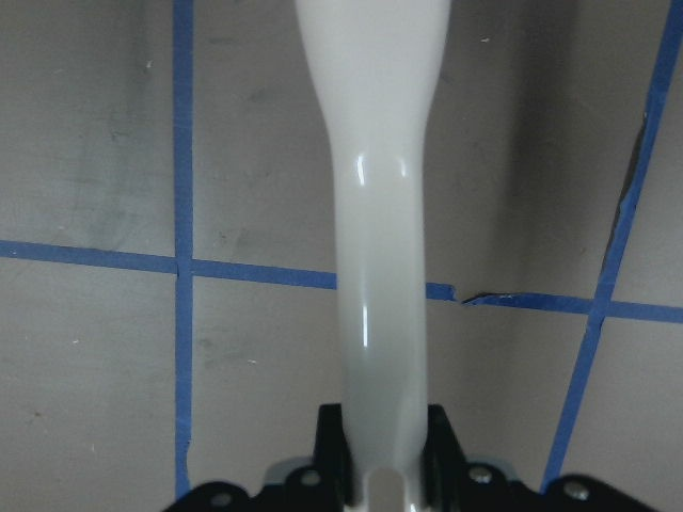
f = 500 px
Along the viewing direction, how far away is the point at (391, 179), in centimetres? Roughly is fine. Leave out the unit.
13
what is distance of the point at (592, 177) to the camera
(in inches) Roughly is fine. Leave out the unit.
10
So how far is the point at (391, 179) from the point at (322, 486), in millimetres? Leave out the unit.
76
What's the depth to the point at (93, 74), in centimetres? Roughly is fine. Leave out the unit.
25
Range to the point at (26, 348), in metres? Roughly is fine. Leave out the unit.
0.30
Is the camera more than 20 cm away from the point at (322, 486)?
No
